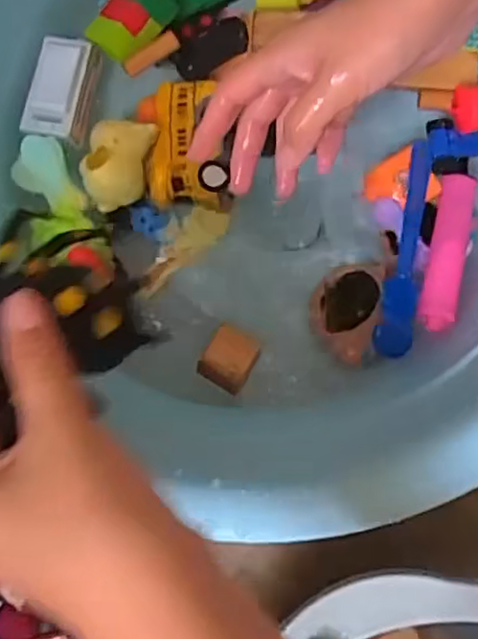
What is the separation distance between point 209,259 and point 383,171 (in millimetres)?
138

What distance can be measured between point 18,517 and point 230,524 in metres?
0.122

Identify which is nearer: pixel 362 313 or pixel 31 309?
pixel 31 309

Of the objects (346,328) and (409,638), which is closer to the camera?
(409,638)

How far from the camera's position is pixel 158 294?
461 mm

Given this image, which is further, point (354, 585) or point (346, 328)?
point (346, 328)

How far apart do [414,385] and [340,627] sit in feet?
0.431

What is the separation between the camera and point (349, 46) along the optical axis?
270mm

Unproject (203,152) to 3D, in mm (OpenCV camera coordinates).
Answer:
(-19, -93, 340)

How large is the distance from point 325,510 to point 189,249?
0.214m

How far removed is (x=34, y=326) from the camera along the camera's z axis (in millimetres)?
241

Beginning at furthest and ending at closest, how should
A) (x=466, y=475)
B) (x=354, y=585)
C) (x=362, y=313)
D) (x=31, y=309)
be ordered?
1. (x=362, y=313)
2. (x=354, y=585)
3. (x=466, y=475)
4. (x=31, y=309)

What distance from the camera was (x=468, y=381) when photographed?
1.128 ft

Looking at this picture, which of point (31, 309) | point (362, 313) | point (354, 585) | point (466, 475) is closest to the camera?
point (31, 309)

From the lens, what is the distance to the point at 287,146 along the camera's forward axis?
0.305 meters

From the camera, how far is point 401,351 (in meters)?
0.407

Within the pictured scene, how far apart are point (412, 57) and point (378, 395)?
0.640ft

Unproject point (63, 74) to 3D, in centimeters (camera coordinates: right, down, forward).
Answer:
(-12.3, -17.4, 43.0)

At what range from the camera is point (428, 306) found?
40.4 centimetres

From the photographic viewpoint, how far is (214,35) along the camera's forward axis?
1.495 ft

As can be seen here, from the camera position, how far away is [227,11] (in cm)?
46.1

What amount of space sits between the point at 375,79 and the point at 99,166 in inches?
8.60

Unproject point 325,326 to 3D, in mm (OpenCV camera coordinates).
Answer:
(56, 1, 414)
